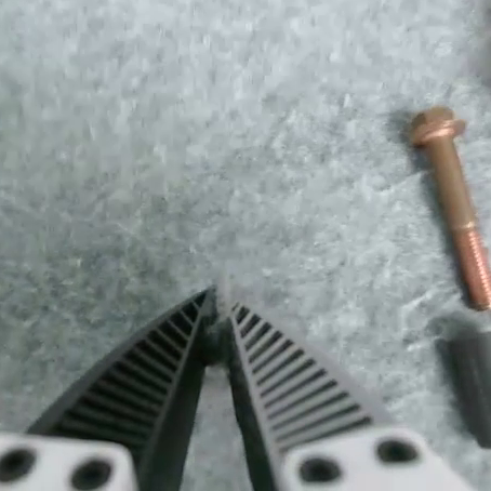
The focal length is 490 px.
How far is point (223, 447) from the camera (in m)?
0.153
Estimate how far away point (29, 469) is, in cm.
7.2
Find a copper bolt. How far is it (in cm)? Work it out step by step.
Location: (436, 125)
Opposite edges: (434, 107), (467, 287)
Apparent span = √((467 − 434)² + (287 − 107)²) = 183 px
Physical span ≈ 6.6 cm
Depth = focal length × physical span / apparent span = 490 × 6.6 / 183 = 17.7 cm
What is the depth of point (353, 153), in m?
0.186
